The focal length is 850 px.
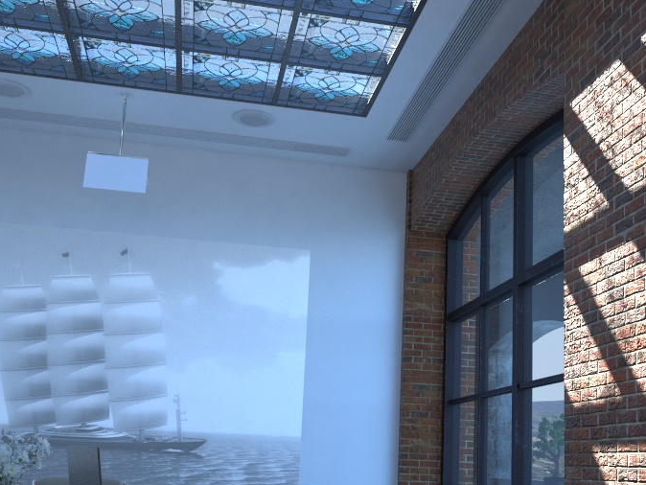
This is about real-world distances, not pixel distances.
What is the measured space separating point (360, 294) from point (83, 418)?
2792mm

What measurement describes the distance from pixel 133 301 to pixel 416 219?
9.07 feet

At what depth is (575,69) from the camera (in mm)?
4796

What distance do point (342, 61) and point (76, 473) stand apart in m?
3.72

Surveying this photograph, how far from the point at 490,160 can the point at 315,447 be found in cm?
307

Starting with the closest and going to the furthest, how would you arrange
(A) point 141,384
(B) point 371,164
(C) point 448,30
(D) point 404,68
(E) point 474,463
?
(C) point 448,30, (D) point 404,68, (E) point 474,463, (A) point 141,384, (B) point 371,164

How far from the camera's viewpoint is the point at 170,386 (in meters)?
7.77

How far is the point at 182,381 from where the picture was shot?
25.6 ft

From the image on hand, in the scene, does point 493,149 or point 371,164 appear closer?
point 493,149

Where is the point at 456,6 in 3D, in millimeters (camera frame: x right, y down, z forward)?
(869, -1520, 5612)

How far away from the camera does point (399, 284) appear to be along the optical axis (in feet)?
27.4

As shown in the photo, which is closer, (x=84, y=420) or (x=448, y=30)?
(x=448, y=30)

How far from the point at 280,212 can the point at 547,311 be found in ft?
10.5

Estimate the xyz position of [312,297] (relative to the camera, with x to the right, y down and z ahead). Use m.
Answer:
(-0.10, 0.53, 8.19)

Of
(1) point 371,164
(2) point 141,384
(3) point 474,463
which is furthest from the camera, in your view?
(1) point 371,164

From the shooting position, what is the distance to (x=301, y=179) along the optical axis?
27.8ft

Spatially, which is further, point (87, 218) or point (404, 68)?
point (87, 218)

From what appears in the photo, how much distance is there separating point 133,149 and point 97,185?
1.54m

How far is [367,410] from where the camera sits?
8002mm

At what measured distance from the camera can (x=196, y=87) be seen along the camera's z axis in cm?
708

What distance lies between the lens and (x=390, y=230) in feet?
27.8

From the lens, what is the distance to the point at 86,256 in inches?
313

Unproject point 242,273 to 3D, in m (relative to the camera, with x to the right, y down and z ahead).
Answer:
(-0.76, 0.30, 8.15)
